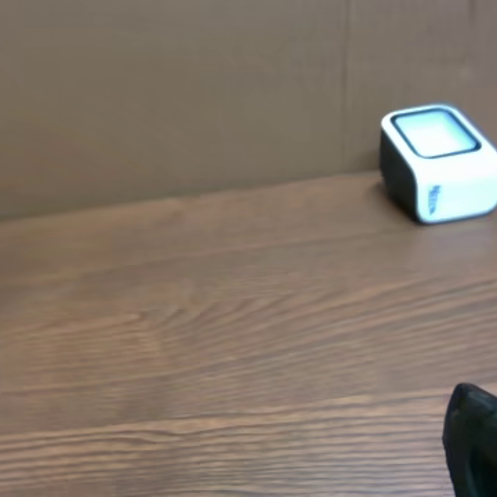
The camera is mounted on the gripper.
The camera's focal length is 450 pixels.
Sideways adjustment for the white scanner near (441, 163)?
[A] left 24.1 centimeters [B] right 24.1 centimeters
[B] right 24.1 centimeters
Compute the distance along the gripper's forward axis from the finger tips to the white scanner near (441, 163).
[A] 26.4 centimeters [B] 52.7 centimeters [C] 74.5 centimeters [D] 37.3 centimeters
[D] 37.3 centimeters
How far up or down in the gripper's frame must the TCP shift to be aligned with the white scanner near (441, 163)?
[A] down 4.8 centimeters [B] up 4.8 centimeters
[A] down 4.8 centimeters
